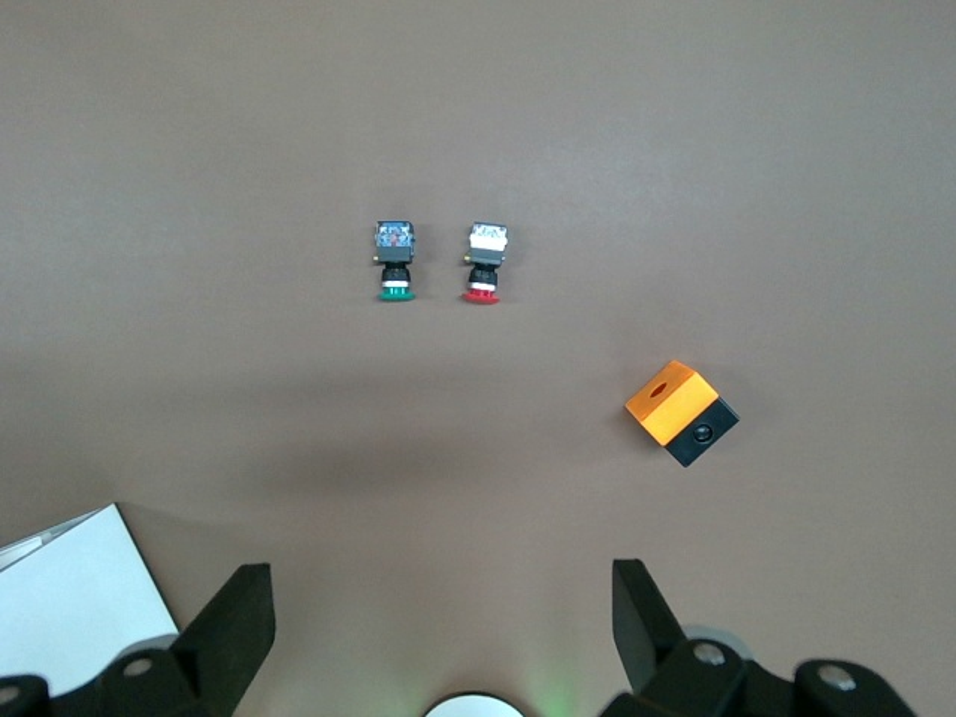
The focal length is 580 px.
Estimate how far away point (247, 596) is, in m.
0.134
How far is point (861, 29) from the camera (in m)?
0.548
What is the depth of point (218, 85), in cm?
57.8
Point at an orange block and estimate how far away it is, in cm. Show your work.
Location: (675, 396)
Edges: (643, 426), (699, 375)
Size in the image = √((699 − 643)² + (426 − 375)²) = 76 px
True size ≈ 7.1 cm
Distance from the camera = focal length × true size ÷ size in the image = 580 × 7.1 ÷ 76 = 54.2 cm
